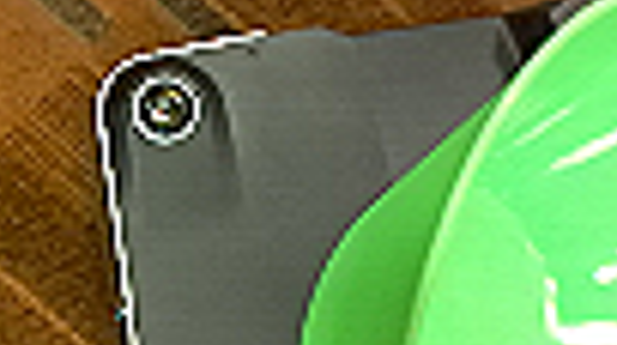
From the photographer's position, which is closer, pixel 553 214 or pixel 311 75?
pixel 553 214

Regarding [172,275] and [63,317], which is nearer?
[172,275]

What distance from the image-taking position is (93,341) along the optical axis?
65.5 centimetres

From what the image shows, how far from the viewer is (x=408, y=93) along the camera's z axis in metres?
0.48

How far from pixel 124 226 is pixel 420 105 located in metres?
0.26

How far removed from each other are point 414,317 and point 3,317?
2.126ft

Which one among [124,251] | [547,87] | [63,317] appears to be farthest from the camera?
[63,317]

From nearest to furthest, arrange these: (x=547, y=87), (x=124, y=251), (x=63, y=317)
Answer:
(x=547, y=87) < (x=124, y=251) < (x=63, y=317)

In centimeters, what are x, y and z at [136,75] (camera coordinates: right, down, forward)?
(-14.2, -8.0, 44.4)

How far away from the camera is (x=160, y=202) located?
42.8cm

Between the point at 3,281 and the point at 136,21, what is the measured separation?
38.4 cm

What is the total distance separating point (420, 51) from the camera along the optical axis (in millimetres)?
492

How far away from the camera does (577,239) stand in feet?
0.64

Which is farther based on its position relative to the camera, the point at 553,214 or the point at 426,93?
the point at 426,93

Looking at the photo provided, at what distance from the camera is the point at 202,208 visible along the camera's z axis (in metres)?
0.43

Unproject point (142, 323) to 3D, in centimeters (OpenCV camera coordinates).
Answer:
(-12.9, 11.7, 40.6)

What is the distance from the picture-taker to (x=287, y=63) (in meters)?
0.47

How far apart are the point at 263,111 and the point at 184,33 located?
0.36 meters

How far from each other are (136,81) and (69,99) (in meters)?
0.30

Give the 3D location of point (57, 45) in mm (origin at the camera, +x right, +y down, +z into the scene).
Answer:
(-331, -169, 701)

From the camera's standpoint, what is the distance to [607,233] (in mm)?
195

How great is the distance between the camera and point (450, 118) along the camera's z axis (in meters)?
0.48

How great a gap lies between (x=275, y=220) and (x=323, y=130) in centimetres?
8.5
